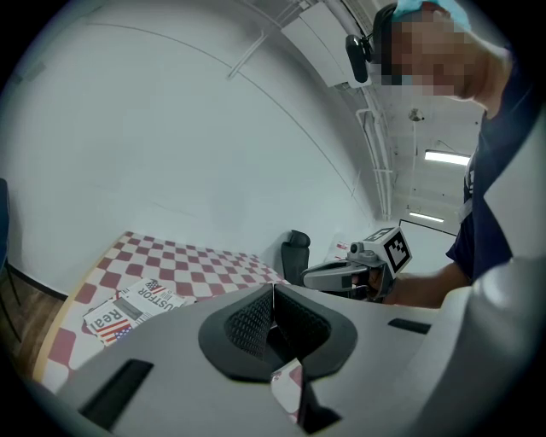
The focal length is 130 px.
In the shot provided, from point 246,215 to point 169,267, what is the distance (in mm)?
583

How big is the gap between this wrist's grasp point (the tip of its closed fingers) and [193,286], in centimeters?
50.0

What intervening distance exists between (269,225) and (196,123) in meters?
0.859

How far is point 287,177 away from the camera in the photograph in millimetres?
1012

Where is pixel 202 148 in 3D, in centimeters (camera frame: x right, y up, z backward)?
(-40.3, 40.4, -64.1)

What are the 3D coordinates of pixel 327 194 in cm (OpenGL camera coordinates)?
(60.3, 26.7, -133.4)

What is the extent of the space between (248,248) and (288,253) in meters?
0.358

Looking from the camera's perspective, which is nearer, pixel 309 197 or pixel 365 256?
pixel 365 256

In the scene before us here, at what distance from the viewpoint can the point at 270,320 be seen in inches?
3.43

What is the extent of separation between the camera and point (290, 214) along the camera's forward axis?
1.125 metres

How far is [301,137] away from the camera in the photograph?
0.980 m

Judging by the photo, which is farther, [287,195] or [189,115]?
[287,195]

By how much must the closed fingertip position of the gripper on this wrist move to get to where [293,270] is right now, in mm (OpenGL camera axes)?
(185, -414, -977)

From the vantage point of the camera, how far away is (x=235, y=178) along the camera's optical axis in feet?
2.639

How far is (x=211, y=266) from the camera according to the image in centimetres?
62.9

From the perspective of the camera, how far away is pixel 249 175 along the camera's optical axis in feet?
2.785

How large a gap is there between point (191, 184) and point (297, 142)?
0.861 metres

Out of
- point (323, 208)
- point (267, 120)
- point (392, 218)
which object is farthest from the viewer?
point (392, 218)

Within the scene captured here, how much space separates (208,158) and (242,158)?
21.8cm

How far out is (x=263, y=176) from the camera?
90.2 cm

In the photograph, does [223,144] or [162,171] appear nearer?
[162,171]

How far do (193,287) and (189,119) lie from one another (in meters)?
0.832

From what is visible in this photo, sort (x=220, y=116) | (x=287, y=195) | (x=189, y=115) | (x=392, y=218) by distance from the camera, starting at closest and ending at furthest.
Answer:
(x=189, y=115) → (x=220, y=116) → (x=287, y=195) → (x=392, y=218)

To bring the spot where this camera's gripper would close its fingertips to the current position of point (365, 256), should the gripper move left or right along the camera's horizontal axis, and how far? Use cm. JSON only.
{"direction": "right", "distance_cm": 14.6}

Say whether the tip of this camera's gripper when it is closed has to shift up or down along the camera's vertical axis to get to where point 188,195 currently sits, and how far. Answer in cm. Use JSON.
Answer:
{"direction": "up", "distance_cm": 18.7}

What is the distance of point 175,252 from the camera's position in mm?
594

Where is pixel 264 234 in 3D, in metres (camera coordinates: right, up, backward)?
(-0.059, -0.129, -1.038)
